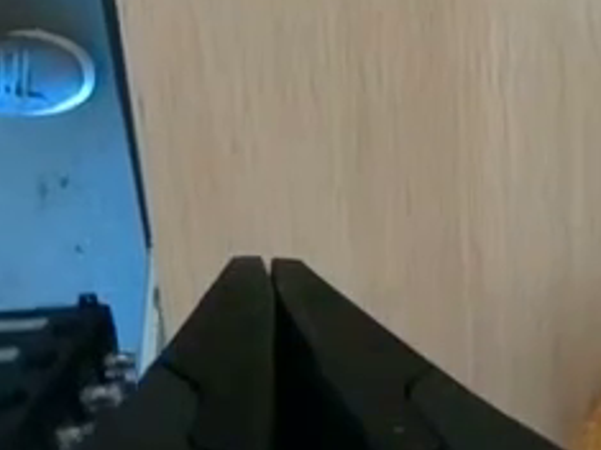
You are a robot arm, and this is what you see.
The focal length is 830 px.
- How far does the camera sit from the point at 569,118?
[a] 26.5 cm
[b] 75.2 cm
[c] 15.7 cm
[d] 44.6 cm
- [c] 15.7 cm
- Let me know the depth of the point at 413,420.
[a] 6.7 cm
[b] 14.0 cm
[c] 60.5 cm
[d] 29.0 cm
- [a] 6.7 cm
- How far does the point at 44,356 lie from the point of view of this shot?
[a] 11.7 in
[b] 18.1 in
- [b] 18.1 in
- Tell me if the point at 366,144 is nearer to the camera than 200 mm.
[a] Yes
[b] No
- [a] Yes
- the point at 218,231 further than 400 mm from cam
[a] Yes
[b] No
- [b] No
